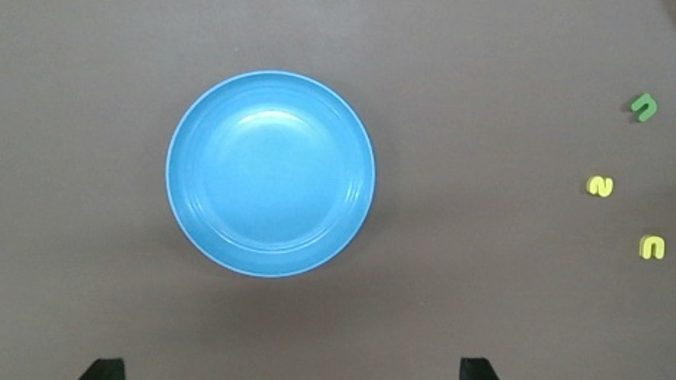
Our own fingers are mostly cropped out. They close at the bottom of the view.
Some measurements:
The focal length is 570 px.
How far is it, along the gripper's heading, from the fingertips to the round mid-blue plate at (272, 157) in mm? 393 millimetres.
Could you work out how far sideways the hand must move to line up with the round mid-blue plate at (272, 157) in mm? 47 millimetres left.
